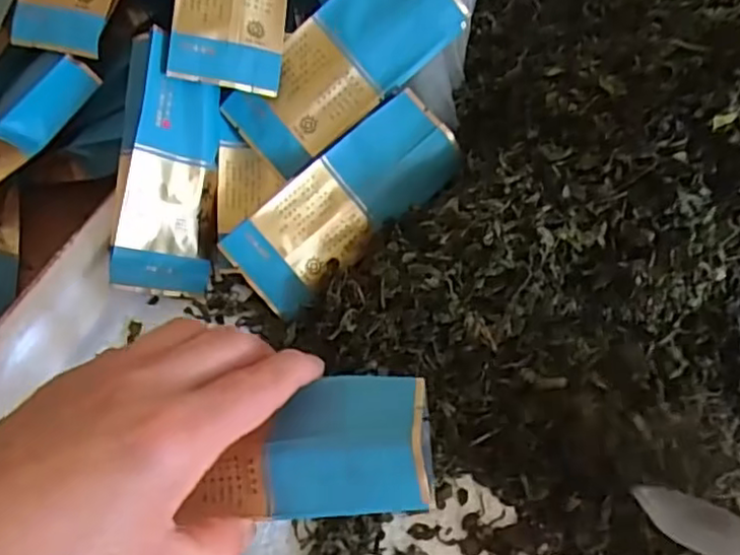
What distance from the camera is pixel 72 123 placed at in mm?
360

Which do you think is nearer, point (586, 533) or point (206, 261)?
point (586, 533)

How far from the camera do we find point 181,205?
33.9 centimetres

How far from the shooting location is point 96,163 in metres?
0.38

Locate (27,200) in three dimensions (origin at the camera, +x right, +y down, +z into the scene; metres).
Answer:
(-0.203, -0.046, 0.394)

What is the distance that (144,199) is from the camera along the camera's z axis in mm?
330

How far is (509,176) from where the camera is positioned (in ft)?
1.08

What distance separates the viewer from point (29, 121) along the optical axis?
0.36 metres

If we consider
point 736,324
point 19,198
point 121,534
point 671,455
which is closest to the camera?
point 121,534

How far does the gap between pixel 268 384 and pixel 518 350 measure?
0.13m

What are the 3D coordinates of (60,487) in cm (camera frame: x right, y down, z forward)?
(-8.9, 6.0, 19.2)

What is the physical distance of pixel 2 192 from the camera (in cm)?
38.7

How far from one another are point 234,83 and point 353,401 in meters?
0.17

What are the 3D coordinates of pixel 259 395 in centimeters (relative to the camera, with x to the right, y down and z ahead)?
(-3.9, 4.1, 23.6)

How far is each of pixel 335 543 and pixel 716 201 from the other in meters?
0.22

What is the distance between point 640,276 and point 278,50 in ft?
0.67

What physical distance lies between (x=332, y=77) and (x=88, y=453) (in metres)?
0.23

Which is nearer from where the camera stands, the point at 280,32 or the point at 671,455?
the point at 671,455

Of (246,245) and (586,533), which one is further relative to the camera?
(246,245)

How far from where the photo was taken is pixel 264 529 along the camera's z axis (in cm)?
29.9

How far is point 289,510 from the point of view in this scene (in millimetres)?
253

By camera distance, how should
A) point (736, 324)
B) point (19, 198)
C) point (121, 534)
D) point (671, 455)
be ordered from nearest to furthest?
point (121, 534) → point (671, 455) → point (736, 324) → point (19, 198)

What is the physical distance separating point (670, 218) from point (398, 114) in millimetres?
141
